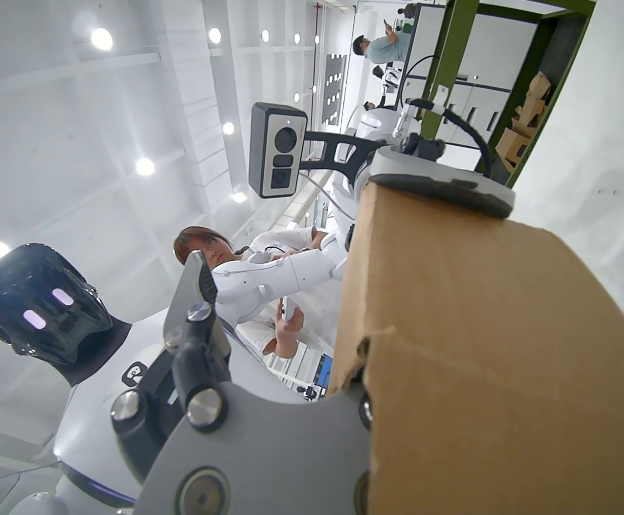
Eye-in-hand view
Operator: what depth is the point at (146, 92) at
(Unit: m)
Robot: 3.30 meters
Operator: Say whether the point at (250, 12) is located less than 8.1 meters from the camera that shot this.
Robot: yep
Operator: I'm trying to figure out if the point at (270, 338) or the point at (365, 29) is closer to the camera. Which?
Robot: the point at (270, 338)
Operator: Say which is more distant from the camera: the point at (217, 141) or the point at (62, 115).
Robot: the point at (217, 141)
